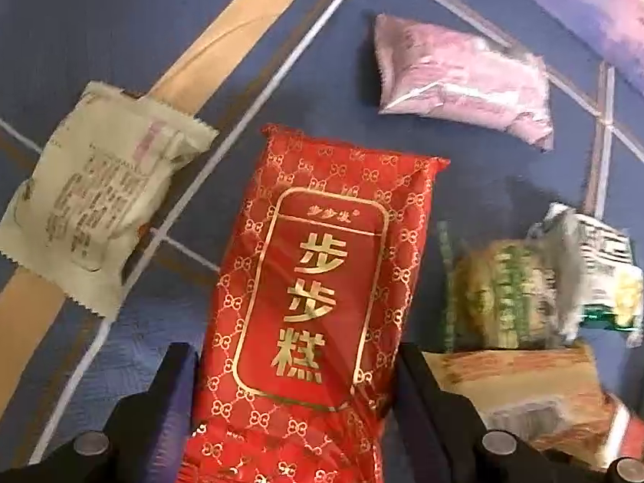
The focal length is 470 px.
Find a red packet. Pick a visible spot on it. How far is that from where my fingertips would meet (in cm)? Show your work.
Where the fingertips would meet: at (288, 354), depth ≈ 13.1 cm
Red packet: at (319, 273), depth ≈ 11.9 cm
Forward = object depth − fingertip depth = 11.9 − 13.1 = -1.2 cm
Right of the fingertips ≈ 0.8 cm
Down from the fingertips ≈ -2.4 cm
Total distance = √(forward² + right² + down²) = √((-1.2)² + 0.8² + (-2.4)²) = 2.8 cm
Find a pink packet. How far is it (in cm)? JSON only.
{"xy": [438, 72], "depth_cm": 20.5}
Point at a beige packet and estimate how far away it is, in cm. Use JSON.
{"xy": [71, 224], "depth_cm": 16.1}
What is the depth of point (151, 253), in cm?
18.1
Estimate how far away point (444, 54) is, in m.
0.206
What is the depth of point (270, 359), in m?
0.110
